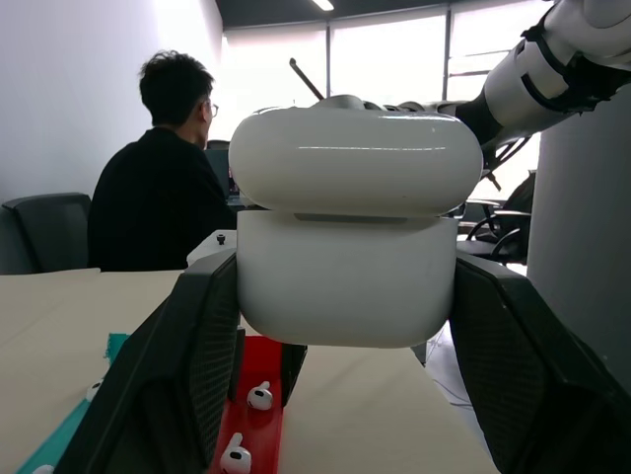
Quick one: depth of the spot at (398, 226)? 8.4 cm
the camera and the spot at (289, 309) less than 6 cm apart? no
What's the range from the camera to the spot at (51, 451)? 28.1 cm
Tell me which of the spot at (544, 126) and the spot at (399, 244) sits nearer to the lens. the spot at (399, 244)
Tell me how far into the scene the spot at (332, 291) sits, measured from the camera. 8.5 cm
